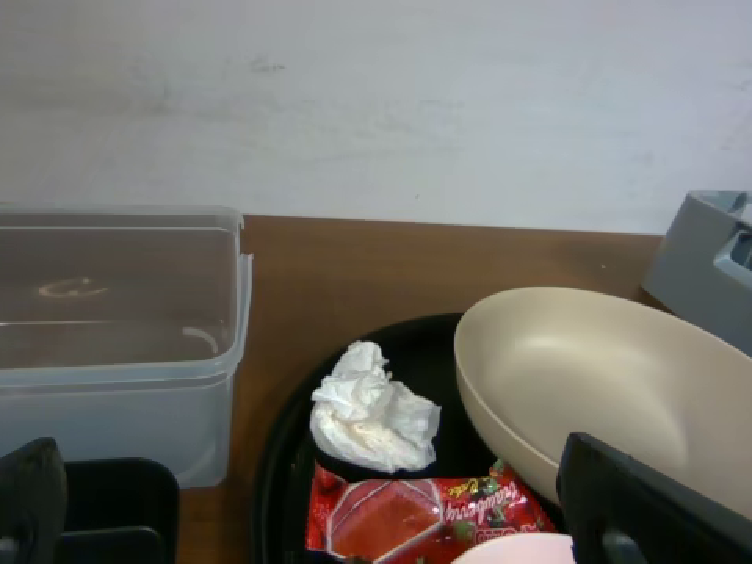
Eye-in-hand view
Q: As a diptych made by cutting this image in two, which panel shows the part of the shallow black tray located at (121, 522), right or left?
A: Left.
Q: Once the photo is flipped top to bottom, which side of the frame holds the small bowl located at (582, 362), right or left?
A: Right.
